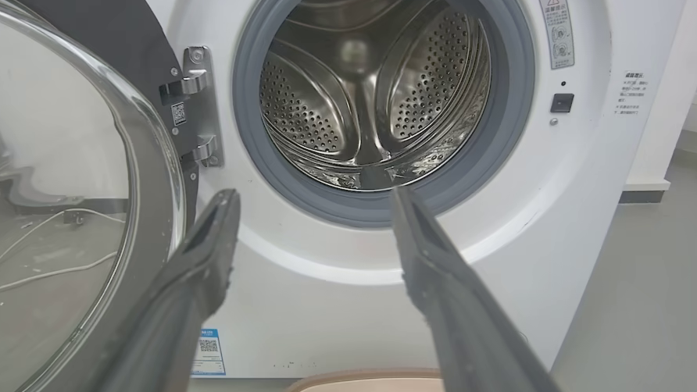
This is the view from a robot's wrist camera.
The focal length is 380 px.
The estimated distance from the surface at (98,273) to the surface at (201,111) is 19.4 centimetres.
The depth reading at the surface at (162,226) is 33.0 centimetres.
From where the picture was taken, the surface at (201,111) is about 40.9 centimetres away.
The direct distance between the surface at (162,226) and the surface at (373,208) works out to 26.4 centimetres.
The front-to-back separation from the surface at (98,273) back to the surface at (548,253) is 21.1 centimetres.
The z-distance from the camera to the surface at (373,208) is 50.6 centimetres.
